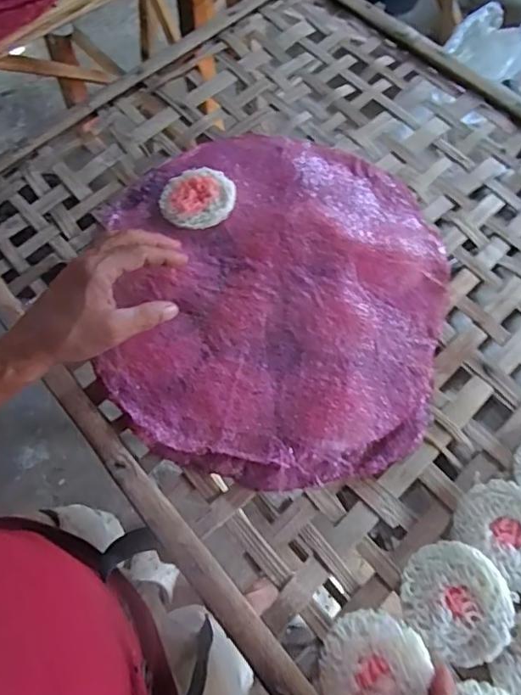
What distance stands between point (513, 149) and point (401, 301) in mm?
245

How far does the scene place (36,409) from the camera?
137.0cm

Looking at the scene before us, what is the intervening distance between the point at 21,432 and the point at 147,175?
991 millimetres

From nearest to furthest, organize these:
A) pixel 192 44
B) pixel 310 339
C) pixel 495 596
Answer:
pixel 495 596
pixel 310 339
pixel 192 44

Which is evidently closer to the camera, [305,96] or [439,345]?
[439,345]

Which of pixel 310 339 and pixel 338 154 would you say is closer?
pixel 310 339

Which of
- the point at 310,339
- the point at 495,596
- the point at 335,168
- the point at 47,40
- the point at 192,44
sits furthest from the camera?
the point at 47,40

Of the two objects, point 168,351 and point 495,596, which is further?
point 168,351

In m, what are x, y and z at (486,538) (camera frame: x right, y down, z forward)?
(0.174, 0.144, 0.447)

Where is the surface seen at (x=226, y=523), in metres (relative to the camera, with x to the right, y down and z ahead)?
(-0.029, 0.141, 0.463)

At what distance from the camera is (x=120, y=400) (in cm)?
48.9

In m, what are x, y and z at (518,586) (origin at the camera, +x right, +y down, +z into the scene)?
(0.191, 0.174, 0.433)

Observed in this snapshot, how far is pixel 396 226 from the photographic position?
1.773 feet

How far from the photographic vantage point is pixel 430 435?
0.48 meters

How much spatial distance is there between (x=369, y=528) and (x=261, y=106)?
47.1 cm

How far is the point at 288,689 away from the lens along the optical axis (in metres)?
0.42

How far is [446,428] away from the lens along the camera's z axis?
0.49m

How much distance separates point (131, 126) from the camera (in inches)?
24.13

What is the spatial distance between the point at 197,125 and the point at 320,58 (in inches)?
7.26

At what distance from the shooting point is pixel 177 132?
1.998ft

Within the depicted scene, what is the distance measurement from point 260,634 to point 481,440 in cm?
23.9

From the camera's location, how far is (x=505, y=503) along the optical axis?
1.487ft

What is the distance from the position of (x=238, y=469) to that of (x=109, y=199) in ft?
1.06
